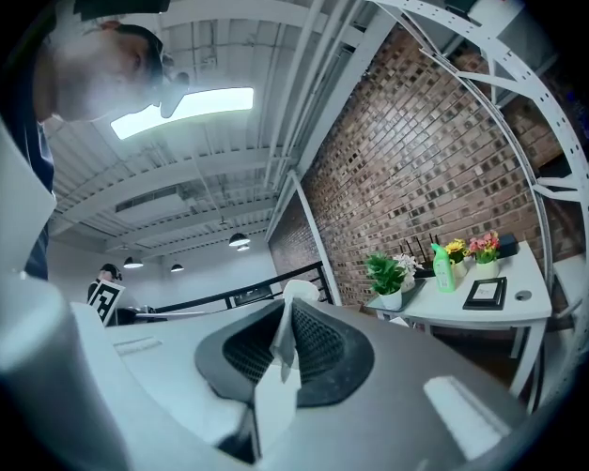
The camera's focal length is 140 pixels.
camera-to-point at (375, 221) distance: 118 cm
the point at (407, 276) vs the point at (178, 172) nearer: The point at (407, 276)
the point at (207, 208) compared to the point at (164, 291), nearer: The point at (207, 208)
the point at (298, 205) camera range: 257 cm
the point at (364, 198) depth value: 123 cm
